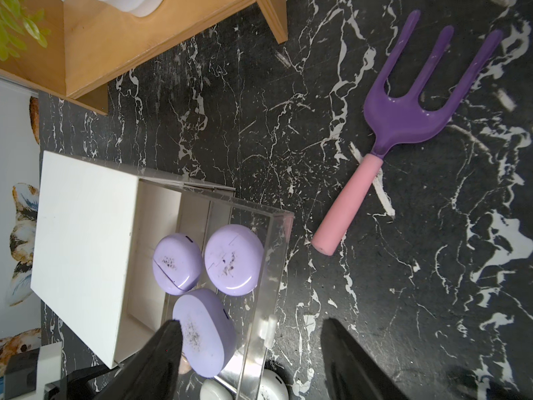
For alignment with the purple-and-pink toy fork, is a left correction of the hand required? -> Nope.
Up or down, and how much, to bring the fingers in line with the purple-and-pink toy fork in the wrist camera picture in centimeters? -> 5.7 cm up.
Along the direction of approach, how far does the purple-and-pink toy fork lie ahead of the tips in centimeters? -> 15.5 cm.
